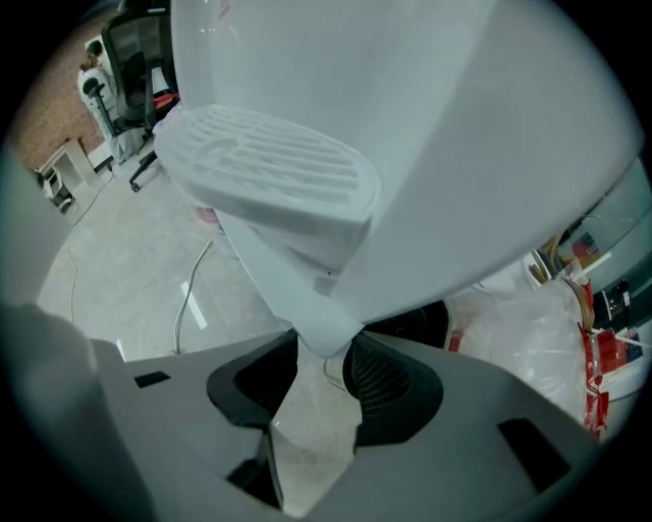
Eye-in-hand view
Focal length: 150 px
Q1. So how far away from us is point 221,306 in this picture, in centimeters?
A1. 41.5 cm

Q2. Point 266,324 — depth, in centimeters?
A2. 41.0 cm

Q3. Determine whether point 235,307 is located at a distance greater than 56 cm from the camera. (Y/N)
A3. N

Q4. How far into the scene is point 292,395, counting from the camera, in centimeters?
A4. 32.3 cm

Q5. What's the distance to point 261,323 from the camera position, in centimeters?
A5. 40.9 cm

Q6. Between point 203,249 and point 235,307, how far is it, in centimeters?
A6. 27.5 cm

